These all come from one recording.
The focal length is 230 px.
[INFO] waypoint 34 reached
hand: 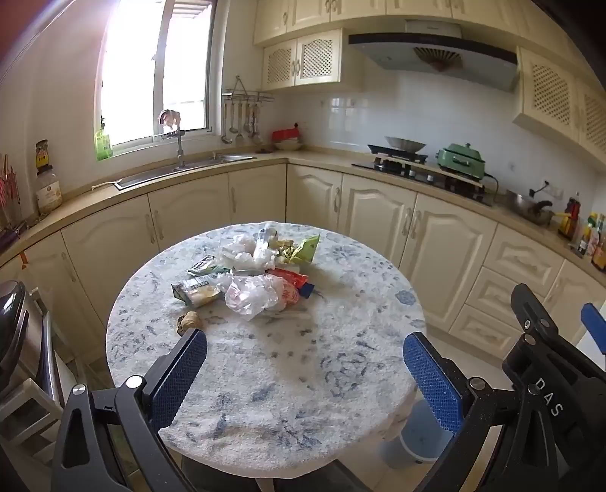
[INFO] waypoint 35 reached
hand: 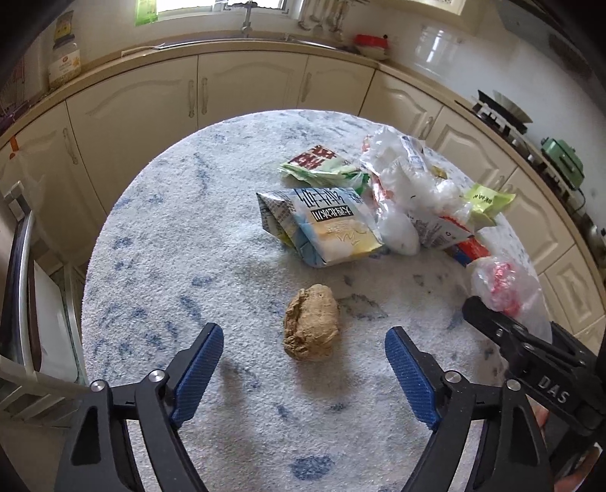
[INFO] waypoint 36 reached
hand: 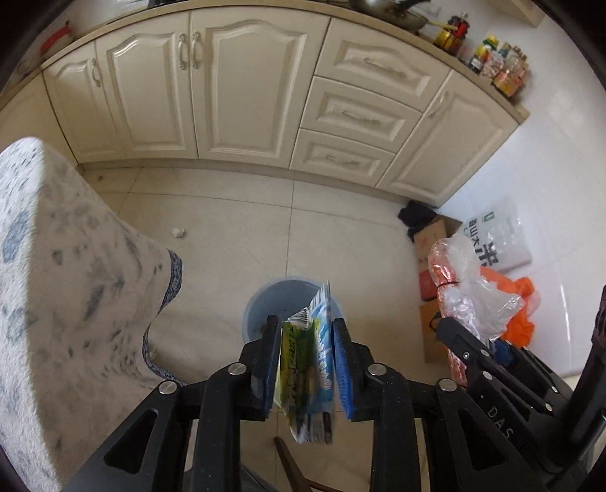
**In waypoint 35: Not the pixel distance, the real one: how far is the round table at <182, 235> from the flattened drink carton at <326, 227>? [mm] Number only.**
103

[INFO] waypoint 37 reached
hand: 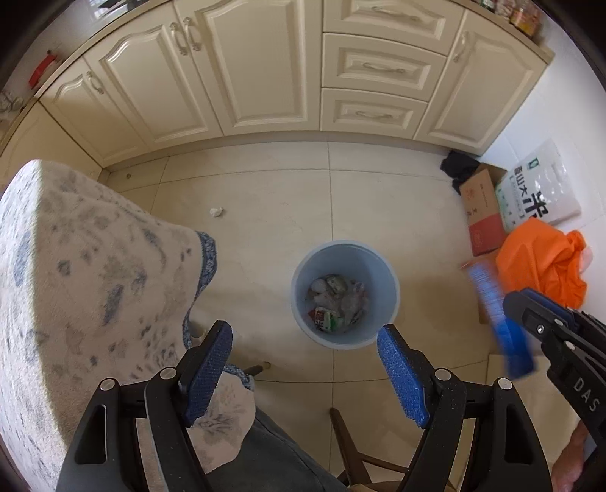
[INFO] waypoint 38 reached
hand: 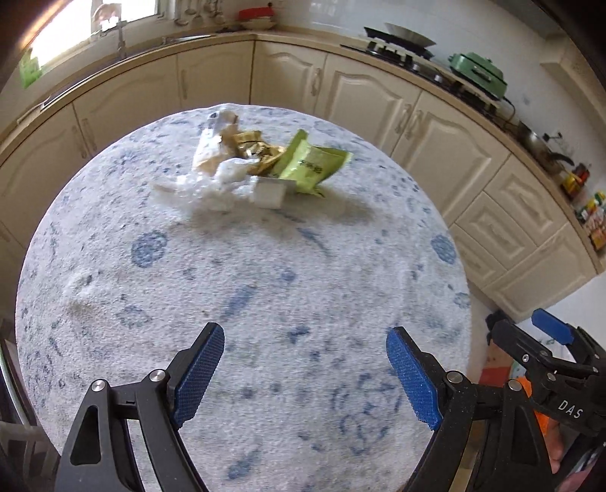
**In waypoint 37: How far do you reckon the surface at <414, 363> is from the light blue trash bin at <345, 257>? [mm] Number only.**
539

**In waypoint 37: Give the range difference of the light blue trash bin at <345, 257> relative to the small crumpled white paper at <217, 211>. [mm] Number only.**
-210

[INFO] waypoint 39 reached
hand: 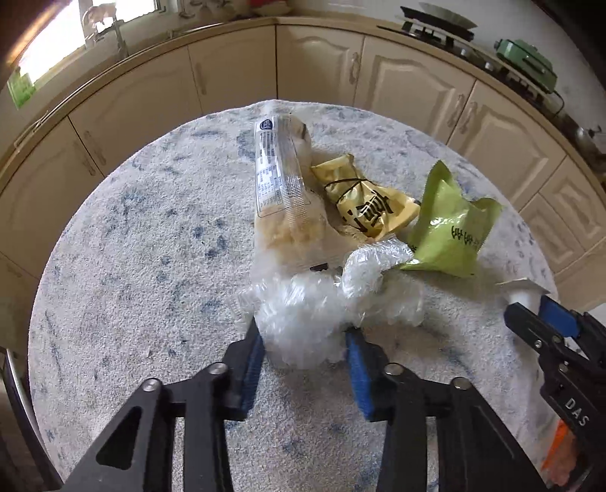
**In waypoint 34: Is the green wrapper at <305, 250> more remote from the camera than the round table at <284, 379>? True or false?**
True.

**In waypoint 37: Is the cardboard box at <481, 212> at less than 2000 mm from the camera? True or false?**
True.

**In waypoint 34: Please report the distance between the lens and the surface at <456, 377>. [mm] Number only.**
70

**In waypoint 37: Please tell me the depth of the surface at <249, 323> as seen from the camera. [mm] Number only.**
731

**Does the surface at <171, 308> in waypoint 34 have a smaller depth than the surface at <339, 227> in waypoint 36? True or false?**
True.

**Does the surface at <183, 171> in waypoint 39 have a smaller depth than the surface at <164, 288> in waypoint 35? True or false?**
False.

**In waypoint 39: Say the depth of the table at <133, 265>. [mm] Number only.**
131

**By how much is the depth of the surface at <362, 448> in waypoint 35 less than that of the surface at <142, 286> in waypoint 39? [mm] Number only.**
22

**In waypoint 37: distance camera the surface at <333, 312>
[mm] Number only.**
702

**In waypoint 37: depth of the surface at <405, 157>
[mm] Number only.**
900

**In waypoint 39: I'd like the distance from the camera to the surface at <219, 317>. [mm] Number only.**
121

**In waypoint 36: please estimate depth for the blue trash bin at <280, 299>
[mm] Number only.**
673

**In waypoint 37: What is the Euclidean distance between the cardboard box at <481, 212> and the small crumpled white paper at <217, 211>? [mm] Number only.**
1016

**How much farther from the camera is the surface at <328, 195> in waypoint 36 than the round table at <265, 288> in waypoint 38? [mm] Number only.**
847

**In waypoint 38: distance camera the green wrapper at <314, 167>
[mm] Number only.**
223

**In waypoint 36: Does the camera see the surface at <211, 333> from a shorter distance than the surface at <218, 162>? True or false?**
True.

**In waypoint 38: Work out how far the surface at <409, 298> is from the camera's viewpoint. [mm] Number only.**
206

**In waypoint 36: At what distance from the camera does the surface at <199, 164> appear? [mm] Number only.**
914

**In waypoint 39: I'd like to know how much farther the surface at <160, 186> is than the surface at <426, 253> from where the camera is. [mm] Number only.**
32

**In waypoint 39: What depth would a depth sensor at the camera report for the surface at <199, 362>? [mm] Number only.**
108

